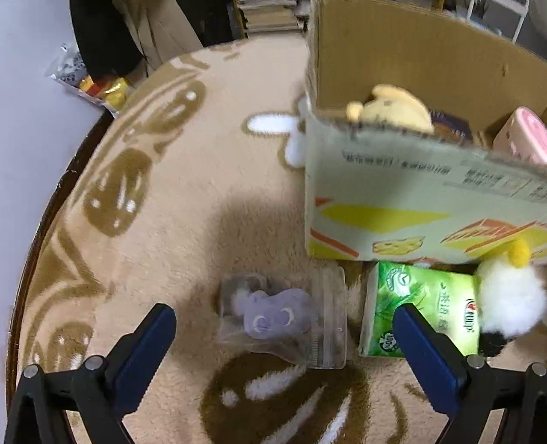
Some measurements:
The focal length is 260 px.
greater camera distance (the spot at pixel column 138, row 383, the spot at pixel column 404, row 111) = The spot at pixel column 404, row 111
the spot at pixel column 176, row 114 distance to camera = 25.7cm
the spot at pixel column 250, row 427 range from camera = 12.7cm
